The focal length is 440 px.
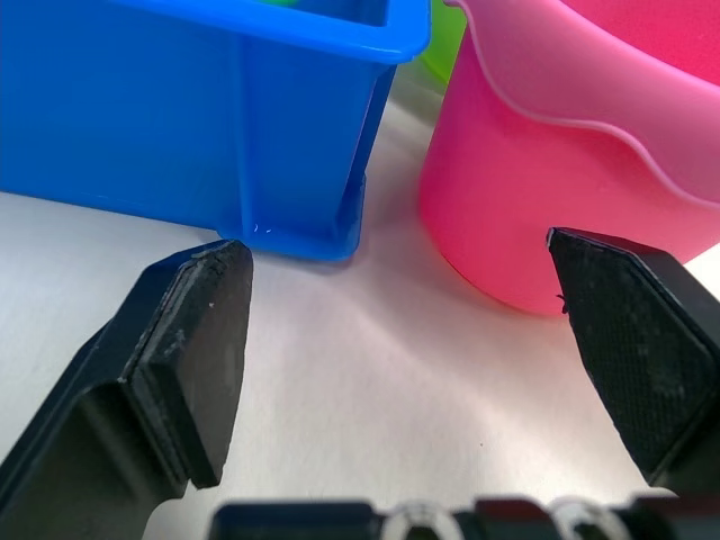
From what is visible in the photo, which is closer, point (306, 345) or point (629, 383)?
point (629, 383)

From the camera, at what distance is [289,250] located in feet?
0.506

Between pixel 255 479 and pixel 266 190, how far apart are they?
0.085m

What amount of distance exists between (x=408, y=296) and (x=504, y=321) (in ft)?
0.122

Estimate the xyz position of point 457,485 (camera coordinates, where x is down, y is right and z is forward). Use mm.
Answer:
(63, 28, 126)

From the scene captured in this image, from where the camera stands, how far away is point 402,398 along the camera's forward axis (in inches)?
5.46

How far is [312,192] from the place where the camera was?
0.141 metres

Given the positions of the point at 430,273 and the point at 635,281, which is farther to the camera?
the point at 430,273

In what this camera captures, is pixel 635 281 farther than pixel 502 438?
No

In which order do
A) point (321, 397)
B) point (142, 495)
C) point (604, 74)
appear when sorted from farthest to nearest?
point (321, 397), point (604, 74), point (142, 495)

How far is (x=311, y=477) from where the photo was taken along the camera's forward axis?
0.120m

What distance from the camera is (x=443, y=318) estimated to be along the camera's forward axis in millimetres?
160

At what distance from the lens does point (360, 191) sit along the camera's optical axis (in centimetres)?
16.8

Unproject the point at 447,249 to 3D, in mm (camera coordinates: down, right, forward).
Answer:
(-7, 34, 174)

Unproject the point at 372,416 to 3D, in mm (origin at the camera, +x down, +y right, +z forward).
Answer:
(46, 4, 133)

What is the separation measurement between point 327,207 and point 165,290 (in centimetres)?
8.7

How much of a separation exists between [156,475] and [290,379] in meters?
0.074

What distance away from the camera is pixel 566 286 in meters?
0.091

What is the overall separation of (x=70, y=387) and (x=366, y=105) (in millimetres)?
88

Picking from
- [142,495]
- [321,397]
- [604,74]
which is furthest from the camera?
[321,397]

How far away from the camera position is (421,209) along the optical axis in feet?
0.617

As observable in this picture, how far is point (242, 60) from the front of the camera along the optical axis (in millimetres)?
99

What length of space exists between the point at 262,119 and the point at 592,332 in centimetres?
9.2
